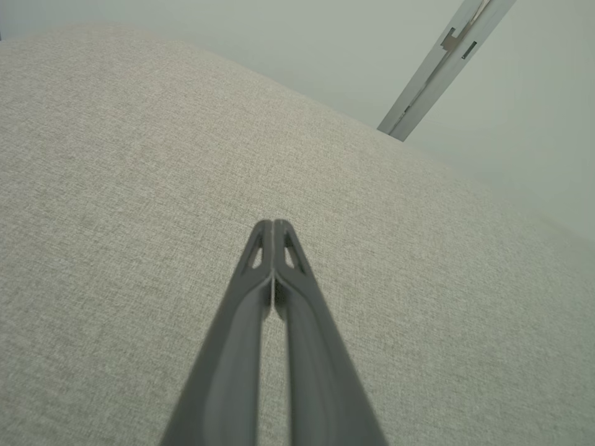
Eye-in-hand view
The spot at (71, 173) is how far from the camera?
Maybe 17.0 centimetres.

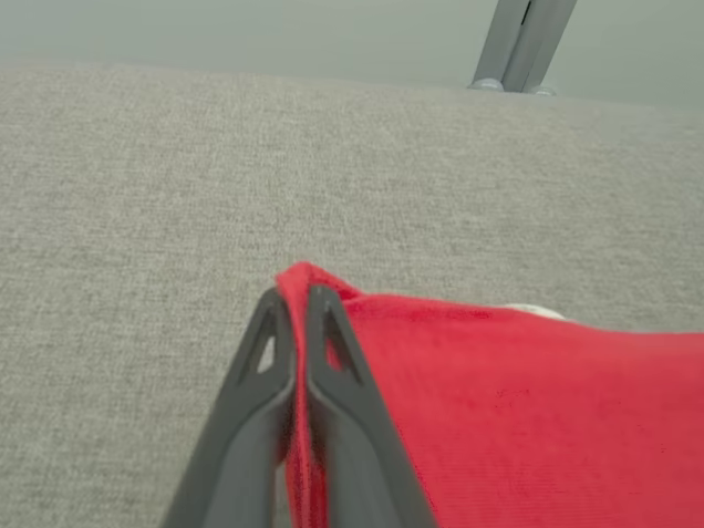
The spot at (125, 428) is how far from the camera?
Maybe 11.9 centimetres.

